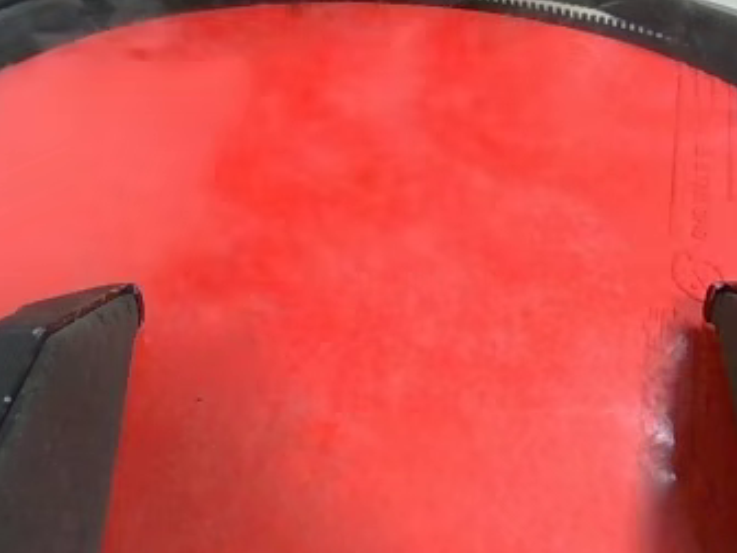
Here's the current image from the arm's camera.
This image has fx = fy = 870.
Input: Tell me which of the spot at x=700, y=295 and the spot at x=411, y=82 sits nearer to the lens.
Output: spot at x=700, y=295
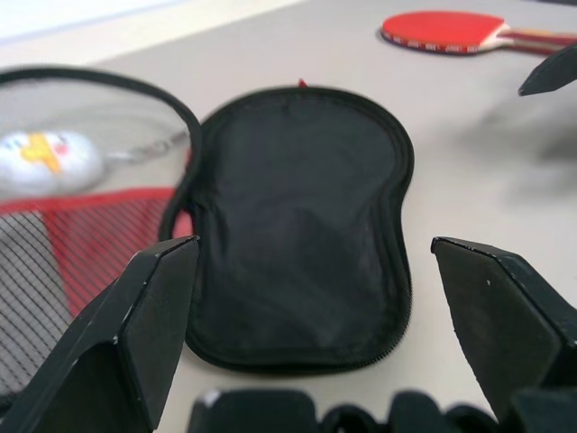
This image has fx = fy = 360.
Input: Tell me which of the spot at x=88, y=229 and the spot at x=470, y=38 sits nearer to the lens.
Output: spot at x=88, y=229
